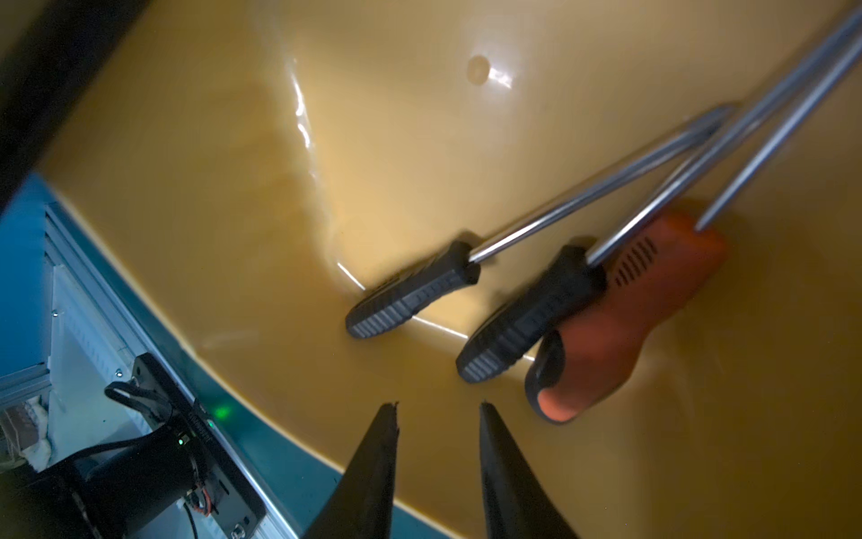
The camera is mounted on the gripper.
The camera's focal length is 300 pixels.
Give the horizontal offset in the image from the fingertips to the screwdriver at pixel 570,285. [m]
right by 0.044
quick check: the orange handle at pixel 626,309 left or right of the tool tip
right
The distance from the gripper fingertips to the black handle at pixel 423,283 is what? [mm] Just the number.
47
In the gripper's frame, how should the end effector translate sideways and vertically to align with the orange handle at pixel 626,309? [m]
right by 0.058; up by 0.036
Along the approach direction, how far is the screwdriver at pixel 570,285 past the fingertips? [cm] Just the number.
1.9
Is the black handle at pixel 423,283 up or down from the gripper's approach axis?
up
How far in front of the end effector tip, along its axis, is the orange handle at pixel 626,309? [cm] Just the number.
1.2
